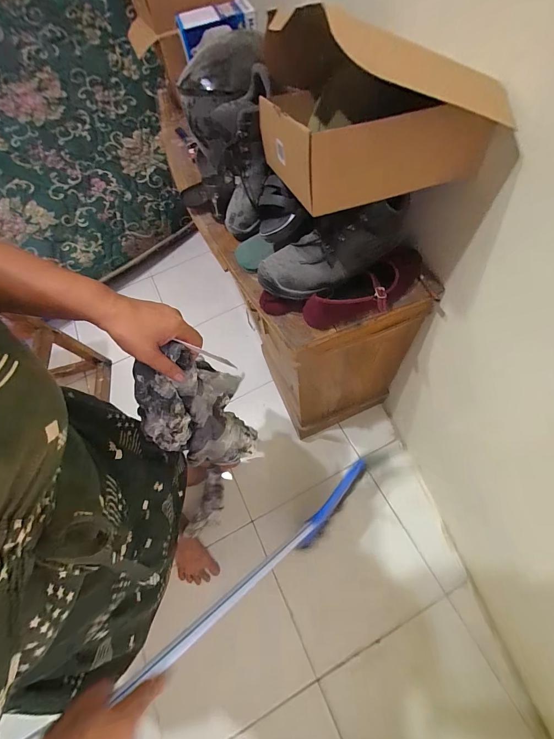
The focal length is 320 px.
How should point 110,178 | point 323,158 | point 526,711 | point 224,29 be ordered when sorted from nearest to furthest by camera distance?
point 323,158
point 224,29
point 526,711
point 110,178

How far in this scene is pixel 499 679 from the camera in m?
0.756

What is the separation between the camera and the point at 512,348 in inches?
22.28

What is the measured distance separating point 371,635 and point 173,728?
514 mm

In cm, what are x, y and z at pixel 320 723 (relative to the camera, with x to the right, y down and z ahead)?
(10.4, 83.5, 79.9)

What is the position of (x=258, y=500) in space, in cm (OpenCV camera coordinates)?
(-6.1, 41.4, 103.8)

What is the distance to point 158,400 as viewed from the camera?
452 mm

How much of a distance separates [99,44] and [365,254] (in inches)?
49.64

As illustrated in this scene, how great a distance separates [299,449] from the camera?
106.6 cm

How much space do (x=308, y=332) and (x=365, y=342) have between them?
0.484 ft

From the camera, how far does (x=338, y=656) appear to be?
33.73 inches

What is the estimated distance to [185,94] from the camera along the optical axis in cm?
59.0

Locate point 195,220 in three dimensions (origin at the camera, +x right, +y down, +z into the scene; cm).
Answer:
(-18.8, -34.8, 71.1)

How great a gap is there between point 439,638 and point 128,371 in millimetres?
1273

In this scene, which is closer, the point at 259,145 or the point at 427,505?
the point at 259,145

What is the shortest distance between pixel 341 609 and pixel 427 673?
0.732ft

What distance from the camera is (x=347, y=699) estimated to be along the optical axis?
81.1 cm

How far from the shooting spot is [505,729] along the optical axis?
2.346 ft

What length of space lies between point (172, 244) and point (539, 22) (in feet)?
4.243

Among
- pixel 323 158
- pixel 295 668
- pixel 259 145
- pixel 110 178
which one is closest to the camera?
pixel 323 158

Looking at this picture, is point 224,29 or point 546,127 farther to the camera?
point 224,29

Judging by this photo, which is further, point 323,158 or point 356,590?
point 356,590

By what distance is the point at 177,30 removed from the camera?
0.664 metres
